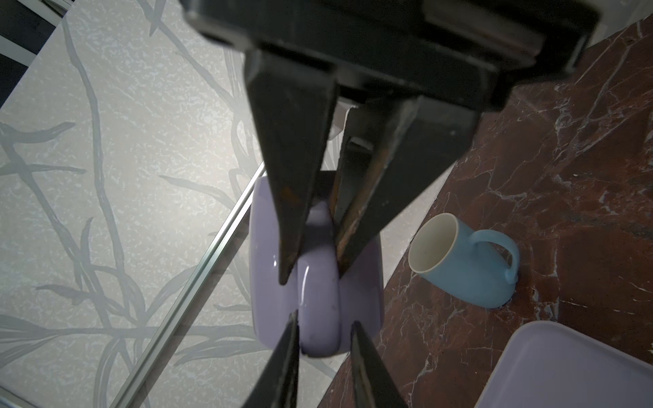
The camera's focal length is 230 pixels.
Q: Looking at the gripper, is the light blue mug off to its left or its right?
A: right
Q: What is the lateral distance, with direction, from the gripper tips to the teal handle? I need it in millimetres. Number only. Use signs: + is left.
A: -166
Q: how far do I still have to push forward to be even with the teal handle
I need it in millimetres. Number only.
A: 133
